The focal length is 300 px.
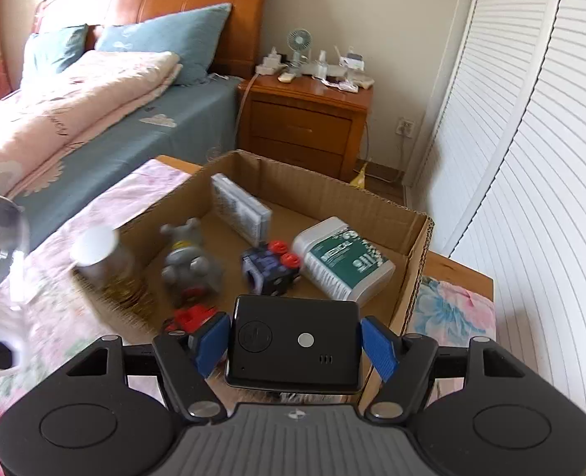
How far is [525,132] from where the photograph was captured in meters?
0.449

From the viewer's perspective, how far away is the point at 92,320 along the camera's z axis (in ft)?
0.845

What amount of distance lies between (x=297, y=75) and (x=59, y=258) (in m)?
1.103

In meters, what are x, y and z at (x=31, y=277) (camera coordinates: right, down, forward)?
(-0.323, 0.045, 0.278)

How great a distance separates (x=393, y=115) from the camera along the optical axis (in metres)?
1.326

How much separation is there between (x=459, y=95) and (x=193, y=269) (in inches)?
45.62

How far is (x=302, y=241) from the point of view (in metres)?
0.288

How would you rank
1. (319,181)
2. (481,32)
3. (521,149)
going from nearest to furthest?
(319,181) < (521,149) < (481,32)

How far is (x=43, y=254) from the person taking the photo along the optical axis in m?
0.306

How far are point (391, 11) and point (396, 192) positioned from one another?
881 millimetres

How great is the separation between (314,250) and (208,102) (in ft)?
2.769

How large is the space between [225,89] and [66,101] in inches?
22.43

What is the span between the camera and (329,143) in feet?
3.610

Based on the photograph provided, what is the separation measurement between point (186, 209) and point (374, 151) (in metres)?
1.321

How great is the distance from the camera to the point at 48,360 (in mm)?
215

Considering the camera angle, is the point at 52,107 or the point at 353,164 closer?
the point at 52,107

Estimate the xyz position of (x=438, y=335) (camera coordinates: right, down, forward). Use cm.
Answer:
(15.1, 10.0, 28.4)

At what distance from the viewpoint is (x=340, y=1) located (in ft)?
3.357

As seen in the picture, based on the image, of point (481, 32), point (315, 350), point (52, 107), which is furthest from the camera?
point (481, 32)

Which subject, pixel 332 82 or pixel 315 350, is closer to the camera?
pixel 315 350

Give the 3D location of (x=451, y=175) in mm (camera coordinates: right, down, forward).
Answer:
(539, -217, 947)

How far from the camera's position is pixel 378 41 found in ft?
3.642
